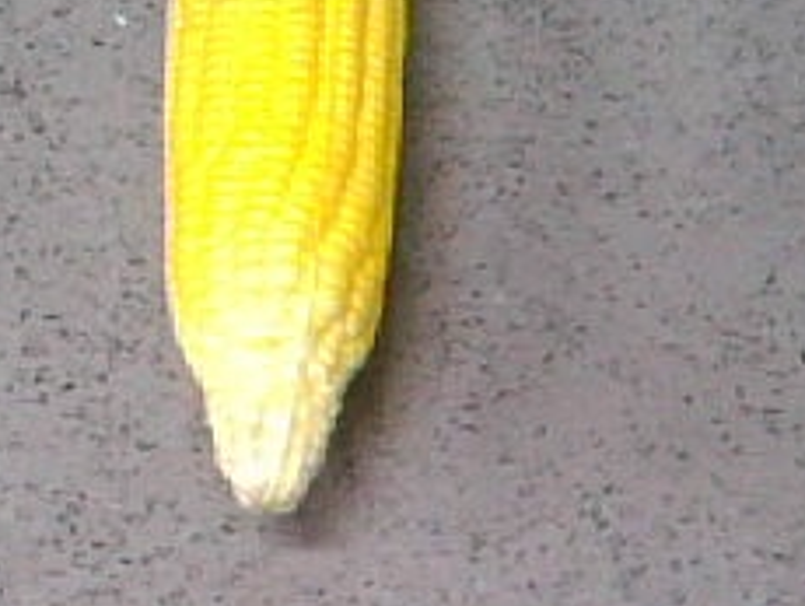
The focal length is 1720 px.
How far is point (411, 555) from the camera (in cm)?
32.4
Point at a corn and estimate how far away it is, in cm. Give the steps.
Position in the image: (285, 64)
Edge pixels: (165, 144), (395, 156)
Size in pixels = sqrt((395 - 165)^2 + (156 - 144)^2) = 230 px
Physical size: about 4.5 cm
Distance = focal length * physical size / size in pixels = 1720 * 4.5 / 230 = 33.7 cm
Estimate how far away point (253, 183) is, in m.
0.321
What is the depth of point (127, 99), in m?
0.396
